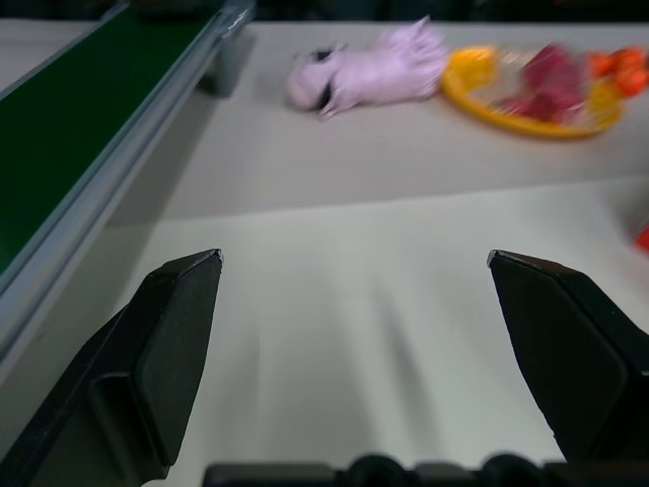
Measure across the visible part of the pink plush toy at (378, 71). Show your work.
Actual size ~ 16.7 cm
Endpoints: (291, 100), (447, 50)
Size in the image = sqrt((447 - 291)**2 + (100 - 50)**2) = 164 px
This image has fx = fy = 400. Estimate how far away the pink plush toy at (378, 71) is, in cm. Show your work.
Depth = focal length * actual size / size in the image = 400 * 16.7 / 164 = 40.7 cm
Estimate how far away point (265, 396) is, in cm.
19.2
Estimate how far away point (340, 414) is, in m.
0.19
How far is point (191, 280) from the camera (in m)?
0.08
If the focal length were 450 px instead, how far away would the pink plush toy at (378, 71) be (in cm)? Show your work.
Depth = focal length * actual size / size in the image = 450 * 16.7 / 164 = 45.8 cm
